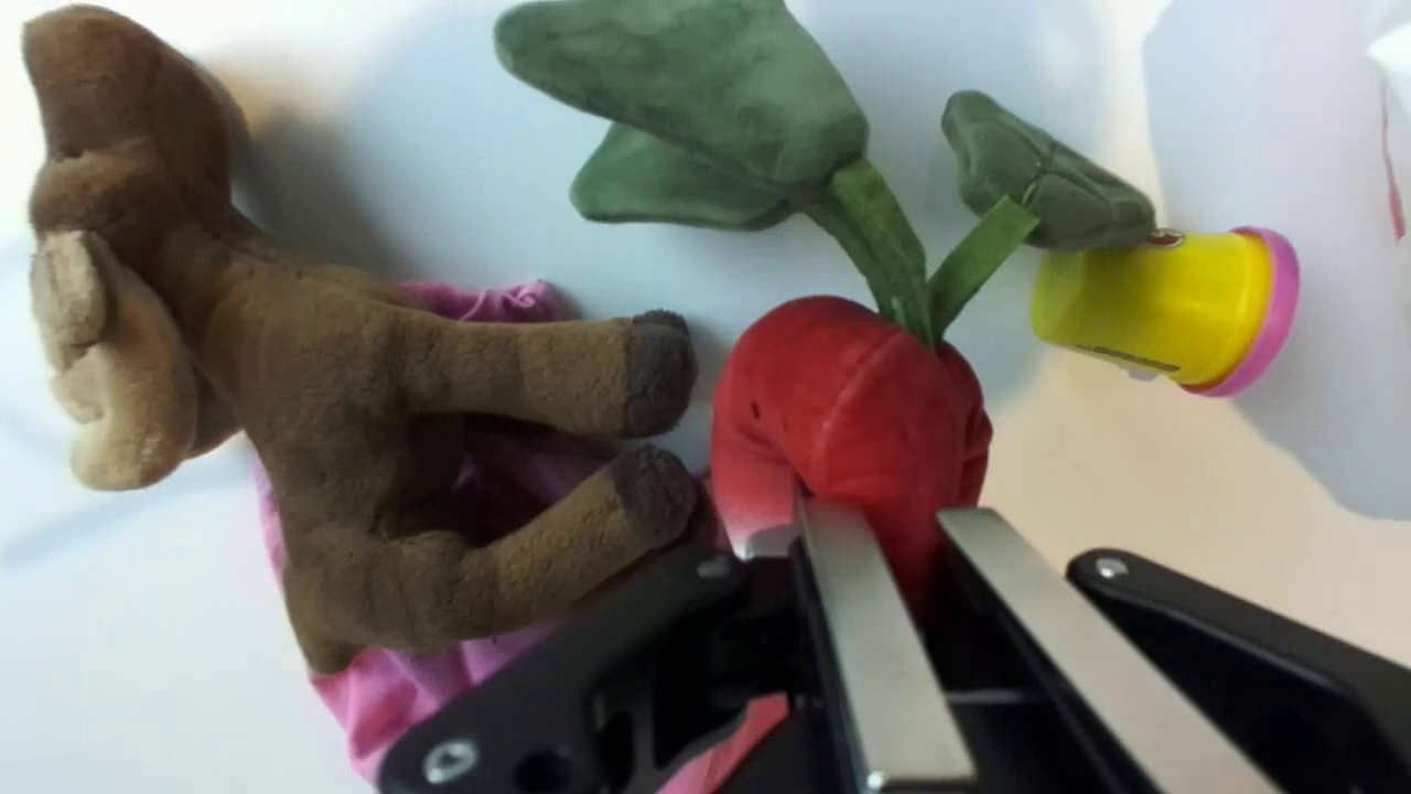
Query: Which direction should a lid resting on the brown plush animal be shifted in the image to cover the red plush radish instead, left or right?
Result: right
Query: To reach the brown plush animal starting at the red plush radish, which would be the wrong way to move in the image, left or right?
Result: right
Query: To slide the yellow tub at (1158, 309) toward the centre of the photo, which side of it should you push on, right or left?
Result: right
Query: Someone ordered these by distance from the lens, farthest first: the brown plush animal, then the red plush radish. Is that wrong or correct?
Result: correct
